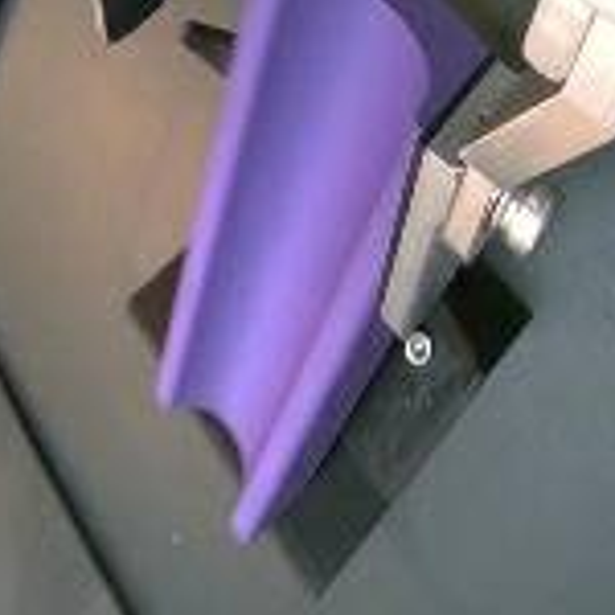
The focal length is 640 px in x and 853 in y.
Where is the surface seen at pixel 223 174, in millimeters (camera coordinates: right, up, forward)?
(-24, 28, 177)

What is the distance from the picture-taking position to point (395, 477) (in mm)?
259

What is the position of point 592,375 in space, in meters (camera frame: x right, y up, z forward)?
(0.095, -0.017, 0.230)

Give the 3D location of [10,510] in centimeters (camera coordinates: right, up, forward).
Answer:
(-16.5, -8.5, 34.3)

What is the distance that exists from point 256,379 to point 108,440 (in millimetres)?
146

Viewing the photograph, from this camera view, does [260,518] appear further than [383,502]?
No

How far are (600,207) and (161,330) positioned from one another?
16.8 cm

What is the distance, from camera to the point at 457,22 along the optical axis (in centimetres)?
15.3

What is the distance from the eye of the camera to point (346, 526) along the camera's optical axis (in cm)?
25.5

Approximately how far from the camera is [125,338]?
0.325m

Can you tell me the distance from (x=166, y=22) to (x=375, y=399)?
16.2cm

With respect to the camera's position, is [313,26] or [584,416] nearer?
[313,26]

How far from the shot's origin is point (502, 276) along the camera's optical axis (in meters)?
0.240

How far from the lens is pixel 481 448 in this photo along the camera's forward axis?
0.249 meters

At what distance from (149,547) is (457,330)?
0.215 meters

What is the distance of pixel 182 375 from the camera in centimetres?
23.7

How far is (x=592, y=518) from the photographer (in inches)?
9.27

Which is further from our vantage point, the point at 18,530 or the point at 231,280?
the point at 18,530

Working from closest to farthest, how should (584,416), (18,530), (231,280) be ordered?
(231,280)
(584,416)
(18,530)

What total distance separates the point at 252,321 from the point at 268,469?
0.121 ft

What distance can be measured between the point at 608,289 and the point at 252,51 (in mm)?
139

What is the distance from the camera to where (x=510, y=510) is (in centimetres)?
24.7

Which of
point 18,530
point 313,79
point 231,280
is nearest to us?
point 313,79
